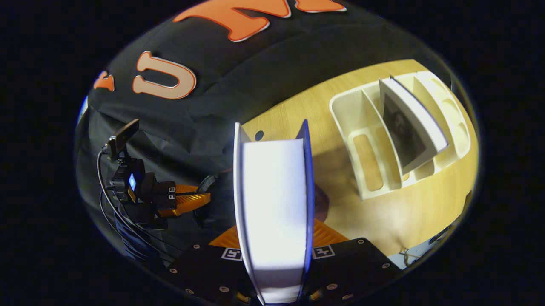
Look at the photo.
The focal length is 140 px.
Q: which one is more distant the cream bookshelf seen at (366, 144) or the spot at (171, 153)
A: spot at (171, 153)
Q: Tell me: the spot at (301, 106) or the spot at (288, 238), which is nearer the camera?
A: spot at (288, 238)
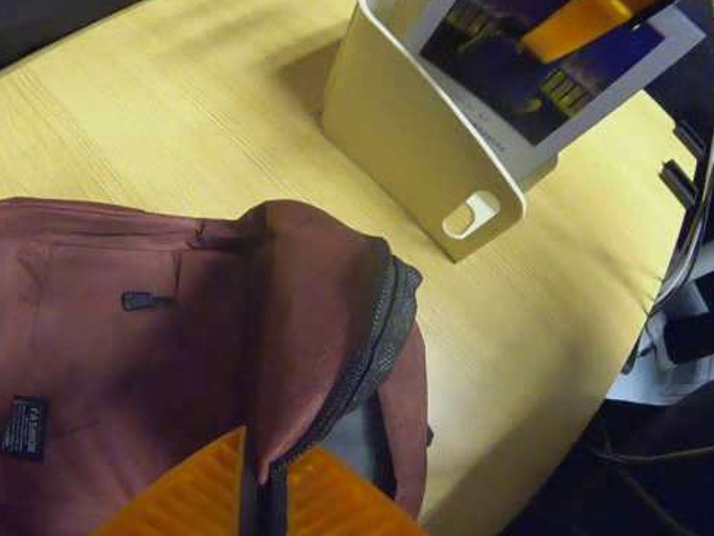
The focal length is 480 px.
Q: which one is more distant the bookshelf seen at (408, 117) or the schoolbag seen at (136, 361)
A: bookshelf
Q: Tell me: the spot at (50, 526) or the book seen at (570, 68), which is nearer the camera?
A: spot at (50, 526)
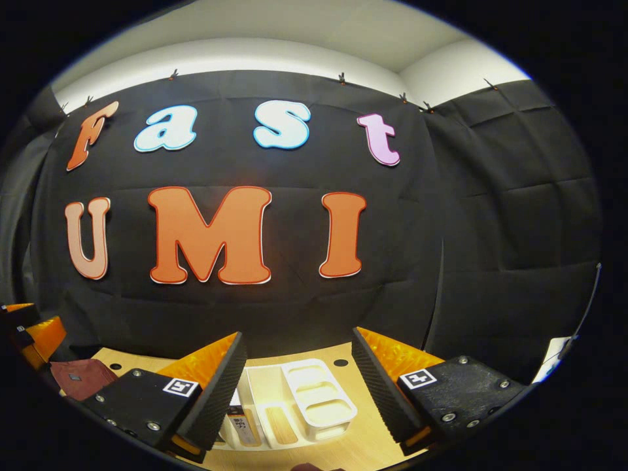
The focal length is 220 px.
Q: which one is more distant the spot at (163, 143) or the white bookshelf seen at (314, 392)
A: spot at (163, 143)
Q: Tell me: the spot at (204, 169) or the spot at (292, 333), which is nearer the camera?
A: spot at (204, 169)
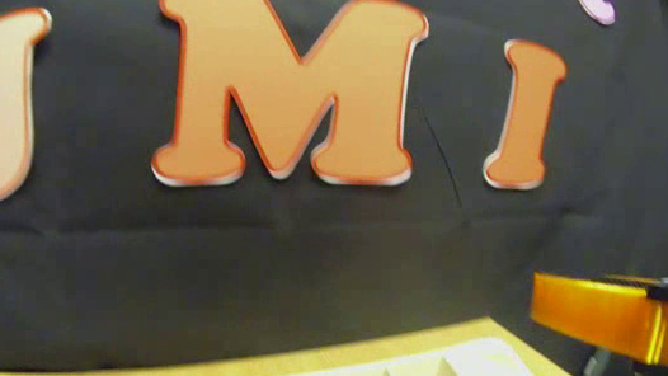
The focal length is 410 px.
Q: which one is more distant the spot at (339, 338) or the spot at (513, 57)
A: spot at (339, 338)
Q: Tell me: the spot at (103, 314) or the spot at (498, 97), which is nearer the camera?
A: spot at (103, 314)
